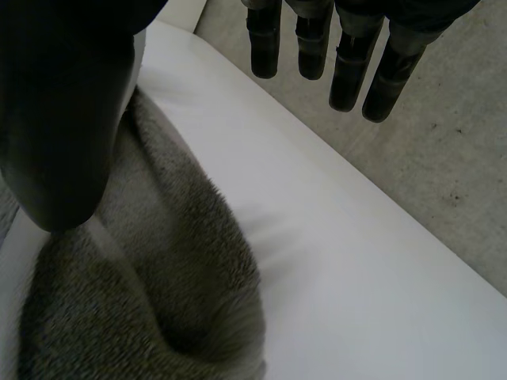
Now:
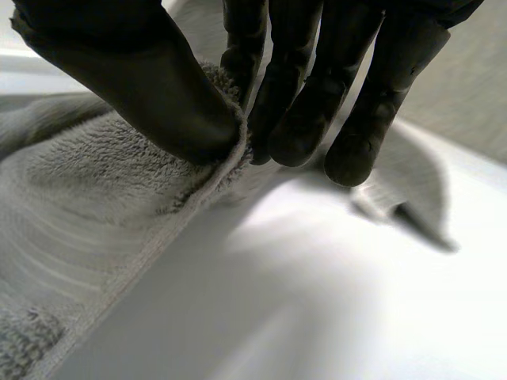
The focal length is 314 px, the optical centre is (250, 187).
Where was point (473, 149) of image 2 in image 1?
[336, 147]
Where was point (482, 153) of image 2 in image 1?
[341, 152]
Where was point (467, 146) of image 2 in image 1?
[332, 143]
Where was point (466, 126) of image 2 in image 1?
[335, 125]
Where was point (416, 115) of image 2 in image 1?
[298, 106]
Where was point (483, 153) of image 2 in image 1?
[342, 152]
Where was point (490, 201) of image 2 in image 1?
[326, 191]
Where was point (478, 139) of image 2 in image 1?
[341, 139]
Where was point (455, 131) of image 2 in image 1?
[326, 127]
